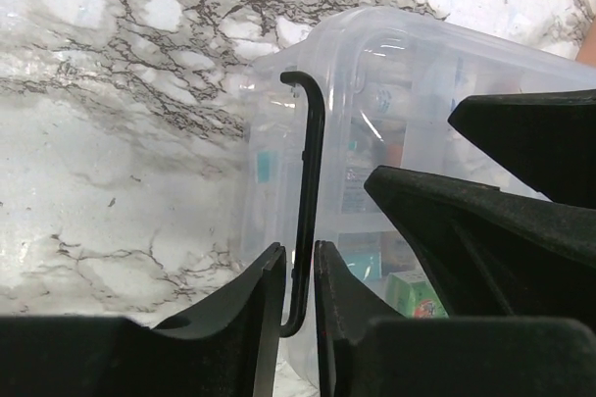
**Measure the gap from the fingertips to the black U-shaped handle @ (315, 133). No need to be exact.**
0.04 m.

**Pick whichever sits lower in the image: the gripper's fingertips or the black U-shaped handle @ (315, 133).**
The gripper's fingertips.

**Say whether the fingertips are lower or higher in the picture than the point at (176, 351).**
Higher.

